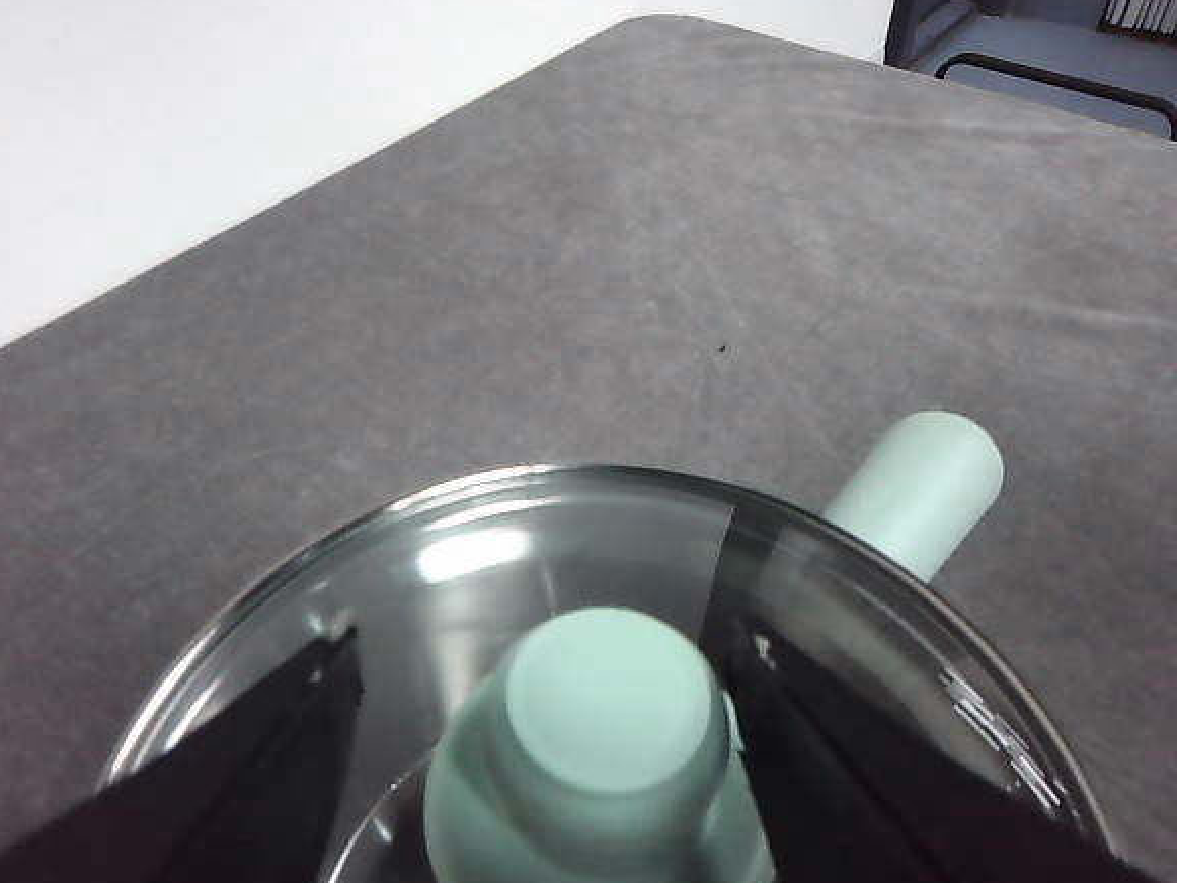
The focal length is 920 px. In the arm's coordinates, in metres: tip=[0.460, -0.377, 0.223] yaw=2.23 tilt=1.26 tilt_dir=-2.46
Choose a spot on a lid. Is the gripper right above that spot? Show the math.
Lid: pixel (440, 578)
Going straight down, the gripper lands at: (551, 649)
Gap right in the image ≈ -0.026 m
Gap up in the image ≈ 0.056 m
Image right, in the arm's axes = (cos(yaw), sin(yaw)) = (cos(2.23), sin(2.23)) = (-0.612, 0.790)
Image up, in the arm's axes = (-sin(yaw), cos(yaw)) = (-0.790, -0.612)
Move = gap right * image right + gap up * image up = -0.026 * (-0.612, 0.790) + 0.056 * (-0.790, -0.612) = (-0.028, -0.055) m
Target = tip + move = (0.460, -0.377) + (-0.028, -0.055) = (0.432, -0.432) m
Distance to move = sqrt((-0.028)^2 + (-0.055)^2) = 0.062 m
Lined up (within 0.02 m)? 0.062 >= 0.02, so no
